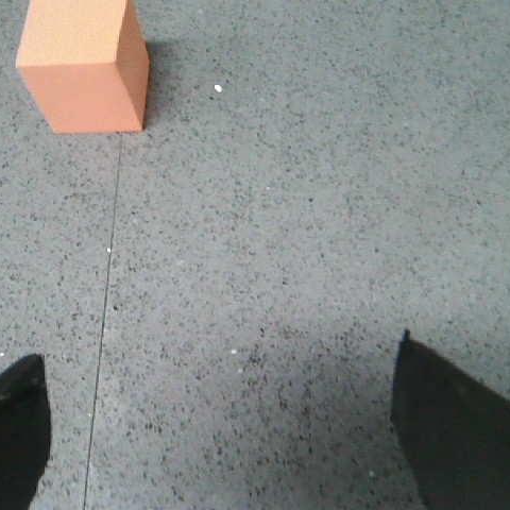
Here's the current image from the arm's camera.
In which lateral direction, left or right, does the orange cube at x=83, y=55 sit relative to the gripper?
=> left
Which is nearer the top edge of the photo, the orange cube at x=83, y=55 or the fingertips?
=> the orange cube at x=83, y=55
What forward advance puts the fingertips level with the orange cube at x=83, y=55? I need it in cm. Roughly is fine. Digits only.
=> 22
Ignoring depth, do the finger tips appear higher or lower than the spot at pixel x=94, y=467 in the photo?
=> higher
